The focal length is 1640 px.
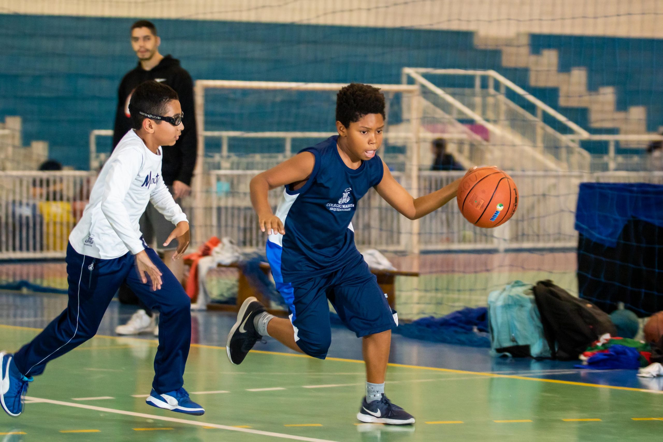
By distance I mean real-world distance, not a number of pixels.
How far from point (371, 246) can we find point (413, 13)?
7.51 meters

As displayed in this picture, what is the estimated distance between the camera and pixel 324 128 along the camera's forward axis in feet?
83.0

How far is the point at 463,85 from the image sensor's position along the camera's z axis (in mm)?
28599

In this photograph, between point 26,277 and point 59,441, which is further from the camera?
point 26,277

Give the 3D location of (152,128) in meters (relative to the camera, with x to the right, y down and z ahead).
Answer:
(-0.78, -0.40, 7.14)

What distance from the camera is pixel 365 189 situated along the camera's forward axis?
7.51m

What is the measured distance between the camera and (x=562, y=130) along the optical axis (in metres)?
27.2

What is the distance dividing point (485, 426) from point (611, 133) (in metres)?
22.9

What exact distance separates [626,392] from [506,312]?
2.13 metres

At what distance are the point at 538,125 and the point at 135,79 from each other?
45.0 ft

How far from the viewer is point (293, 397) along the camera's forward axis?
822cm

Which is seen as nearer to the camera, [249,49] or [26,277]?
[26,277]

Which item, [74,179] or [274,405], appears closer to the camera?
[274,405]

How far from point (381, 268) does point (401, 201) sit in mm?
5815

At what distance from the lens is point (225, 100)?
27.3 m

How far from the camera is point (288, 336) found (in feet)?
26.2

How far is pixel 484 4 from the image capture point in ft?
86.1

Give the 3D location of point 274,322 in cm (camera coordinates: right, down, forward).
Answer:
(-28, 51, 821)

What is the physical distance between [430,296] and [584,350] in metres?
5.61

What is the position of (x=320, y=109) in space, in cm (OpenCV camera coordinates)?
(-18, -181, 2645)

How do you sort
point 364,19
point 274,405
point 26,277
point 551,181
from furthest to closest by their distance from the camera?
point 364,19, point 551,181, point 26,277, point 274,405

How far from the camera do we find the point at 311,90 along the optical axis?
21.2 m

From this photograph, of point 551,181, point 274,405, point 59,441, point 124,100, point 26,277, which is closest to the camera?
point 59,441
